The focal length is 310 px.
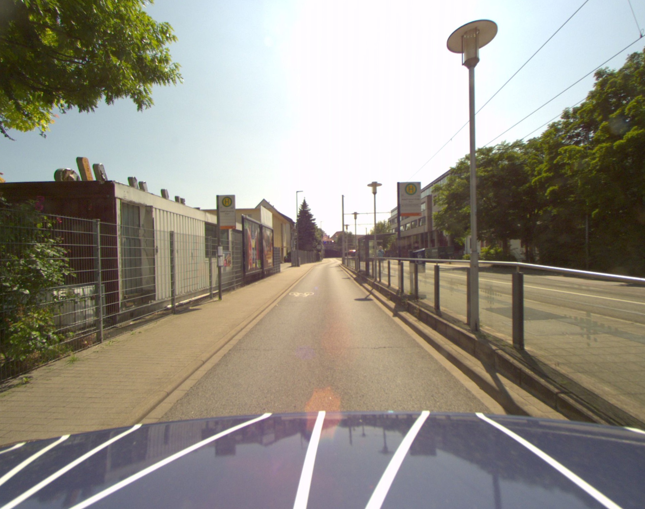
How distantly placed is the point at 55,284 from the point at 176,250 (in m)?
4.70

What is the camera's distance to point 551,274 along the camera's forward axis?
21026 millimetres

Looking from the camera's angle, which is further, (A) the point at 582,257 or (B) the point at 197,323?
(A) the point at 582,257

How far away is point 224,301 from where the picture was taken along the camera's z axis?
10.5 meters

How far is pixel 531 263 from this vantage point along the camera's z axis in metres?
27.2

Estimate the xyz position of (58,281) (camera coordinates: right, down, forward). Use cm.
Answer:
(-357, 37, 414)

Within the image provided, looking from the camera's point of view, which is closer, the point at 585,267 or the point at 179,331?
the point at 179,331

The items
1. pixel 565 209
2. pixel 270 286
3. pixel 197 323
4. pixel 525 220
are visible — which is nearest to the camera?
pixel 197 323

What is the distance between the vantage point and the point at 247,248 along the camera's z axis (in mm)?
14502

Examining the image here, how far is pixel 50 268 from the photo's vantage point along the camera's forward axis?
4.05 metres

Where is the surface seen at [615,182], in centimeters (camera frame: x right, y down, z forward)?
(1766, -431, 1859)

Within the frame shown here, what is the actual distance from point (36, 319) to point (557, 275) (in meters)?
24.9

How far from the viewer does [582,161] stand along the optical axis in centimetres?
1759

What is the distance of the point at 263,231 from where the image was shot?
18099 millimetres

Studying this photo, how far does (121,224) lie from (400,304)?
7.03 m

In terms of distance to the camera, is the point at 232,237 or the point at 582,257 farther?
the point at 582,257

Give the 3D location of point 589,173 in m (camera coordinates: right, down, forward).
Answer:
(14.60, -4.44, 16.84)

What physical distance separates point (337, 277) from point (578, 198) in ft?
52.9

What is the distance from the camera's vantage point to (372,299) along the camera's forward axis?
457 inches

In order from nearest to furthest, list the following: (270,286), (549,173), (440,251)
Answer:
(270,286) < (549,173) < (440,251)

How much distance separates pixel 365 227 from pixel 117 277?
3959 cm

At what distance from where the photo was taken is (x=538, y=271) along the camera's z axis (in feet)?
76.9

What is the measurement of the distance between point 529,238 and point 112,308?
27.3 m
